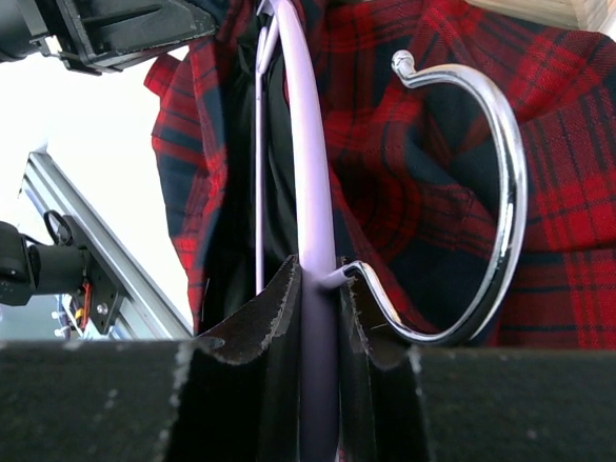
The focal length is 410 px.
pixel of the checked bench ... not visible
the lavender bar seen at (308, 196) to the surface at (179, 115) dist ... 196 mm
